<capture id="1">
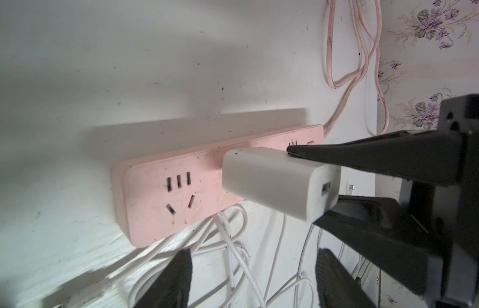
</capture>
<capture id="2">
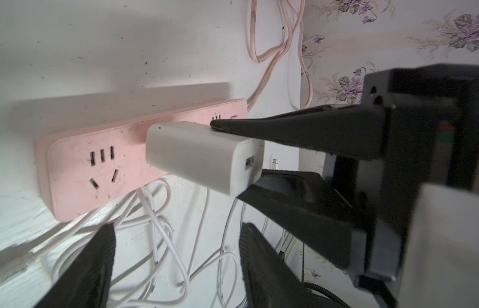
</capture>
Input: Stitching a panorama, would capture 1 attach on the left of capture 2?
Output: yes
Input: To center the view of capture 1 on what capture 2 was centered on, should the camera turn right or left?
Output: right
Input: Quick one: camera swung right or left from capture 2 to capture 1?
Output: left
